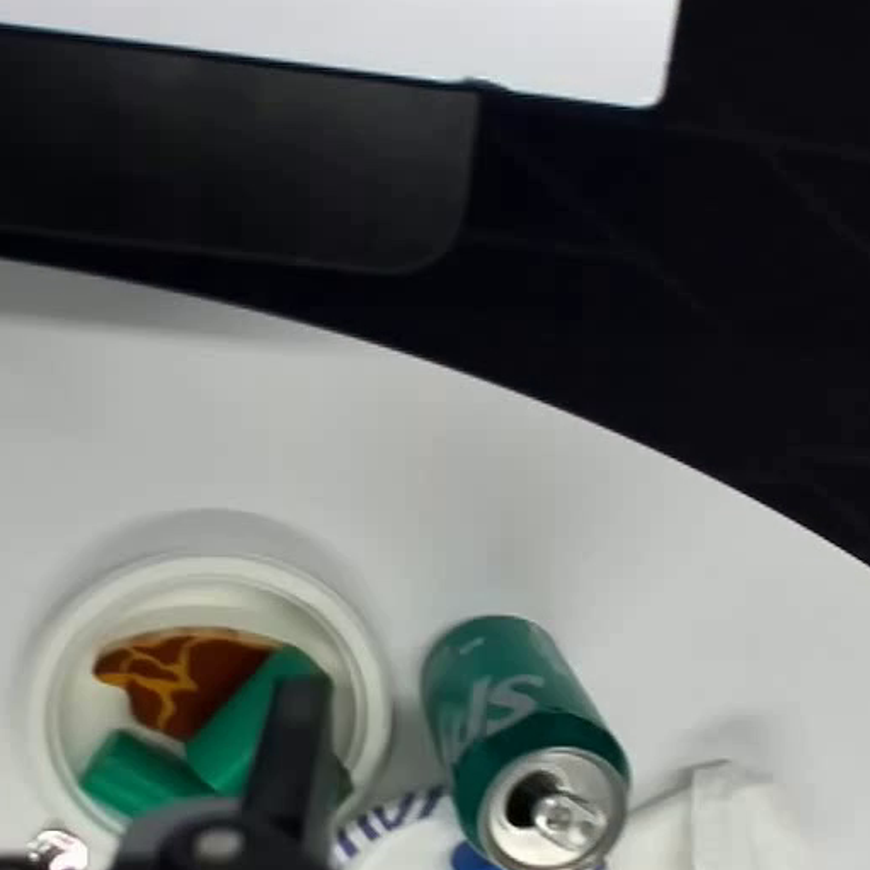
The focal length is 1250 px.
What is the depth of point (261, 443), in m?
0.508
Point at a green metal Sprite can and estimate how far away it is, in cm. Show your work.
Position in the image: (535, 763)
Endpoints: (449, 771), (600, 719)
Size in pixels = sqrt((600 - 449)^2 + (771 - 719)^2) = 160 px
Real size ≈ 5.8 cm
Distance = focal length * real size / size in pixels = 1250 * 5.8 / 160 = 45.3 cm
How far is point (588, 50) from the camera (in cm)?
33.8
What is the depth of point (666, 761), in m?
0.590
